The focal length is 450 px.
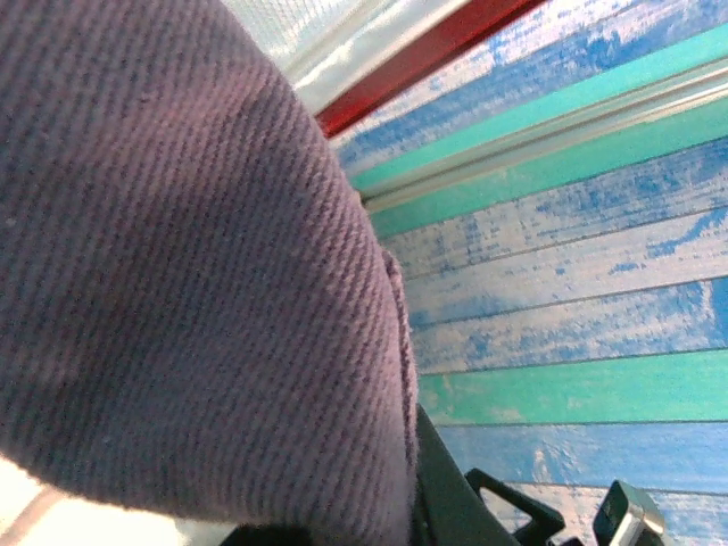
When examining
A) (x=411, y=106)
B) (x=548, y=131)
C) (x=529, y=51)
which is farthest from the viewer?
(x=548, y=131)

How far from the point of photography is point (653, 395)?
548mm

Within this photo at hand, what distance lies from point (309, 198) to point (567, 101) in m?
0.599

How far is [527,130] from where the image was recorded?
622mm

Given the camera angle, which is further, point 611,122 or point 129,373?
point 611,122

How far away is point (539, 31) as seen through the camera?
43.1 centimetres

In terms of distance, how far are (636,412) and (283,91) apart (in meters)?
0.634

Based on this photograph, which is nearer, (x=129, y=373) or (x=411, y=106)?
(x=129, y=373)

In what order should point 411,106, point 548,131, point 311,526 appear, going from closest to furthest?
1. point 311,526
2. point 411,106
3. point 548,131

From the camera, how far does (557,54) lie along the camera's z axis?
0.471 m

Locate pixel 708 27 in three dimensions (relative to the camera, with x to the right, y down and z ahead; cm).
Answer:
(35.6, -25.6, 45.8)

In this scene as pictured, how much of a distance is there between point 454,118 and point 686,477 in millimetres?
521

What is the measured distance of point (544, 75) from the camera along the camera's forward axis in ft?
1.664

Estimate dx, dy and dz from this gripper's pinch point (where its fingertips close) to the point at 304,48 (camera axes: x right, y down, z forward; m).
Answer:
(-0.035, -0.159, 0.151)

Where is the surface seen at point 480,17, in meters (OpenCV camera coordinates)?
(0.061, -0.136, 0.234)

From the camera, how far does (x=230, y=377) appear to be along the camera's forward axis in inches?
2.59

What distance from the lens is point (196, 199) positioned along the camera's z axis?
7.2cm

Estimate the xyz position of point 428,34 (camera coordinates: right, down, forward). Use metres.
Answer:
(0.035, -0.135, 0.250)

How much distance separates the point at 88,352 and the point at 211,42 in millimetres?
52

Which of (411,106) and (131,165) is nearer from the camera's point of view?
(131,165)

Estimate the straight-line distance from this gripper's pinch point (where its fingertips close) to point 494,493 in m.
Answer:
0.308

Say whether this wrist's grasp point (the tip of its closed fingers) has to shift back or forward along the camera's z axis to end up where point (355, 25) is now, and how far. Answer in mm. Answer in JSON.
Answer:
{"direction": "forward", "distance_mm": 142}

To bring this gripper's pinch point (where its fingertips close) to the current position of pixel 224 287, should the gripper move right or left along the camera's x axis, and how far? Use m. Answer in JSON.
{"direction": "left", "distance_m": 0.024}

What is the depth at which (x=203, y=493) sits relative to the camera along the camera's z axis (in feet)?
0.208

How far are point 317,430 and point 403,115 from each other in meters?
0.542

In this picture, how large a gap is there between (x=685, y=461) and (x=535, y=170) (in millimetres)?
417

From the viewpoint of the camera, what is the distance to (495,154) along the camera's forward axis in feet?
2.167
